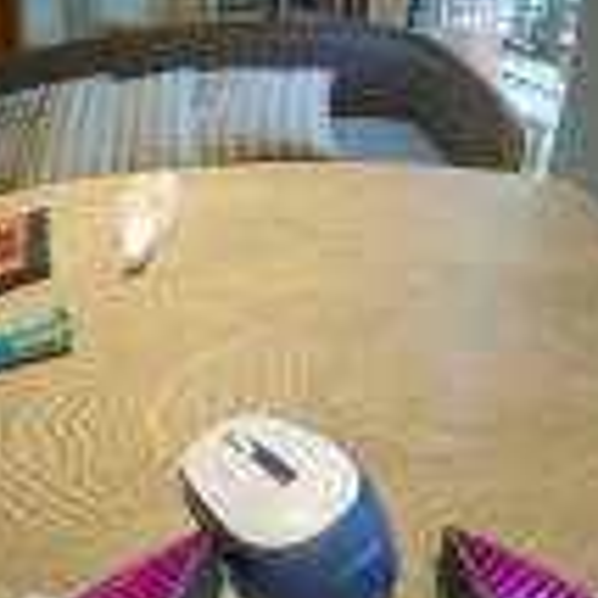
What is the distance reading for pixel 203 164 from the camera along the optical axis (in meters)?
1.079

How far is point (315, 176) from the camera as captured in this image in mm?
516

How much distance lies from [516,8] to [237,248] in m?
1.674

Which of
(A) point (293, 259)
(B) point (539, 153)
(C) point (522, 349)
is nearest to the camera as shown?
(C) point (522, 349)

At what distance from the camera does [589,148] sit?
984 millimetres

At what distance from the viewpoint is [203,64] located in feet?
4.230

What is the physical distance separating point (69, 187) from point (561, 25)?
1.532 metres

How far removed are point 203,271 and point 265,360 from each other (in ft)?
0.357

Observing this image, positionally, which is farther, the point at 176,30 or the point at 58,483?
the point at 176,30

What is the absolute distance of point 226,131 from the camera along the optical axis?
42.81 inches

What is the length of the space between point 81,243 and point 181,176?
0.153m

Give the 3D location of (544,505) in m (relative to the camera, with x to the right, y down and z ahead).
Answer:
(0.123, 0.100, 0.206)

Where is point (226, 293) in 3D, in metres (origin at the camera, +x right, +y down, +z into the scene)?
(-0.051, -0.005, 0.341)

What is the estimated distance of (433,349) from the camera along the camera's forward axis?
0.299 m

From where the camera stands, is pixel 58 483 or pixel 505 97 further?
pixel 505 97

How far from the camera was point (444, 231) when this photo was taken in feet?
1.400

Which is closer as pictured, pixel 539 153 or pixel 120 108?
pixel 120 108

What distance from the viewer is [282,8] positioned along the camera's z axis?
2.164m

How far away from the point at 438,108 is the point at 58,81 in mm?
1126

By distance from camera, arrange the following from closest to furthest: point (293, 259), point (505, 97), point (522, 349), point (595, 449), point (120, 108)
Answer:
1. point (595, 449)
2. point (522, 349)
3. point (293, 259)
4. point (505, 97)
5. point (120, 108)

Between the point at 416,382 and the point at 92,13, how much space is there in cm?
288.2

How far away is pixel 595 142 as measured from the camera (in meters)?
0.962

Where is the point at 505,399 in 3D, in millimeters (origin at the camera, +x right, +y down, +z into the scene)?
(121, 57, 265)
